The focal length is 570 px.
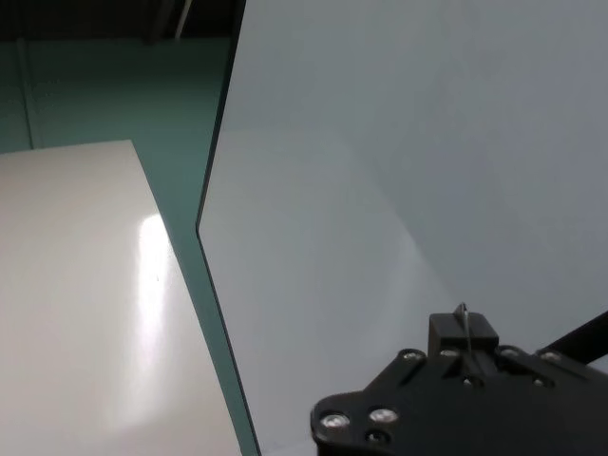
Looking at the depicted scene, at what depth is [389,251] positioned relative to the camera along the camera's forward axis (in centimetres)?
40.9

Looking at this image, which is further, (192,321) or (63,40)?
(63,40)

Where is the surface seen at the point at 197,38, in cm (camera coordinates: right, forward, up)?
(-45.2, 226.1, 77.2)

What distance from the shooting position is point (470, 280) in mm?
333

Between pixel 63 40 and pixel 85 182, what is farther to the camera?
pixel 63 40

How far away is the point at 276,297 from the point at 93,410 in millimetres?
730

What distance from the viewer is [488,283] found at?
1.049ft

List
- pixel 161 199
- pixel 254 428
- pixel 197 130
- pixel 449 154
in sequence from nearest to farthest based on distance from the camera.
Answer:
1. pixel 449 154
2. pixel 254 428
3. pixel 161 199
4. pixel 197 130

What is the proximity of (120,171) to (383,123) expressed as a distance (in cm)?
146.2

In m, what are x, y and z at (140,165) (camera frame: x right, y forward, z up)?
(-0.525, 1.755, 0.214)

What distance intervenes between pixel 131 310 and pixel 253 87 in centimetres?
89.9

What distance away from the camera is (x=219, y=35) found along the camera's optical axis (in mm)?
2308

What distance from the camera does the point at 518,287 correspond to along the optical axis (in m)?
0.300

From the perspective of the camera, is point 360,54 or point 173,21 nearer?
point 360,54

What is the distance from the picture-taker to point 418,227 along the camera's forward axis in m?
0.374

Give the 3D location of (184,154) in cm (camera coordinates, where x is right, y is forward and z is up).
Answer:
(-43.5, 195.7, 27.8)

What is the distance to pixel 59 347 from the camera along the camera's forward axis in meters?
1.268

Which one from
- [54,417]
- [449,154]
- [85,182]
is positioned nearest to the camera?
[449,154]

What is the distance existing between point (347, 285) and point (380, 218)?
0.086m

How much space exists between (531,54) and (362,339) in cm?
26.9

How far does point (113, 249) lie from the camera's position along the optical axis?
1495 mm

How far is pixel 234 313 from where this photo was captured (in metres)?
0.840

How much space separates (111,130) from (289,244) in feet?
4.959
